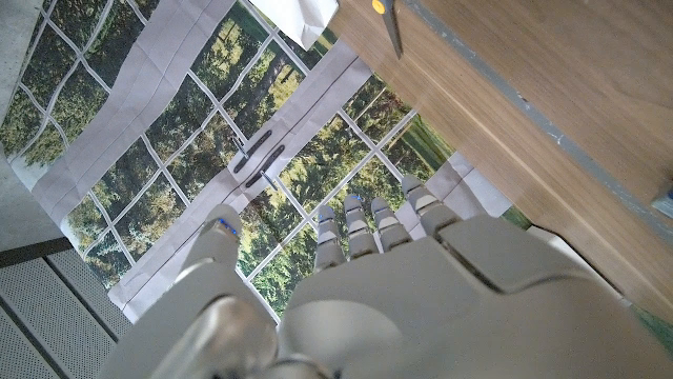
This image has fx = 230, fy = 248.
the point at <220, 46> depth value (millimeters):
552
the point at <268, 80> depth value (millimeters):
538
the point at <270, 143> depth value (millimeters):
531
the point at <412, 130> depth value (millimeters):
488
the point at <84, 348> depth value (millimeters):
1056
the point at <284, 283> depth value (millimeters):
526
